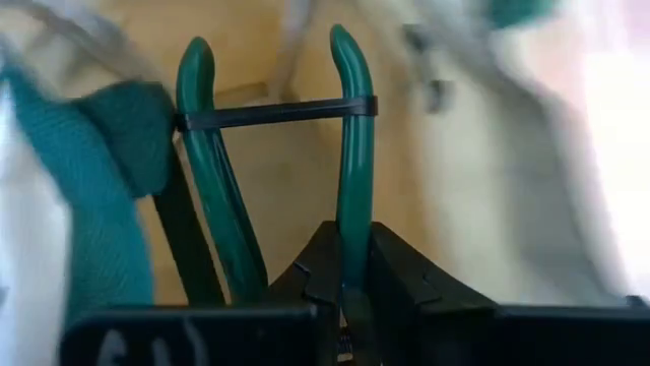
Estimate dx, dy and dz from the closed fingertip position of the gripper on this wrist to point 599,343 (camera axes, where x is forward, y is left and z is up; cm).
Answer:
(-7.5, -1.9, 0.1)

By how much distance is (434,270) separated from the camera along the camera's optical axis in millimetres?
72

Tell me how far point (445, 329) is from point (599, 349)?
0.020 meters

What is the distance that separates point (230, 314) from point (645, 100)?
344 millimetres

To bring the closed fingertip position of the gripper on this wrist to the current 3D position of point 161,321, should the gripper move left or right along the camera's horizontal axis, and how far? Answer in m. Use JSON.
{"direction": "left", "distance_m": 0.027}

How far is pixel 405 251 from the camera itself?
82 millimetres

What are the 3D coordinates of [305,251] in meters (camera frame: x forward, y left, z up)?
(0.081, 0.004, -0.018)

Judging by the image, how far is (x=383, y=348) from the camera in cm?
8.3

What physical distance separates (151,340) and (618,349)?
49 millimetres

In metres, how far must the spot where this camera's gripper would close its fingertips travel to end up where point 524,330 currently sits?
0.075

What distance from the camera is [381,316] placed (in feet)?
0.274

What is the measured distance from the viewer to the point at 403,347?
0.068m

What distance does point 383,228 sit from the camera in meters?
0.099

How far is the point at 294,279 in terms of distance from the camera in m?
0.067

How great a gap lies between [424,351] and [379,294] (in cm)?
2.6

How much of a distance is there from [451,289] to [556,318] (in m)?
0.030

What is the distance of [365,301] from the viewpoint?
93 millimetres

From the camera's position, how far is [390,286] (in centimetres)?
7.5

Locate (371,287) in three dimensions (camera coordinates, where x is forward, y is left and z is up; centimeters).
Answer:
(9.2, -1.3, -3.0)

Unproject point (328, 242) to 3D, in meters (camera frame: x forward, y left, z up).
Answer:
(0.087, -0.001, -0.016)
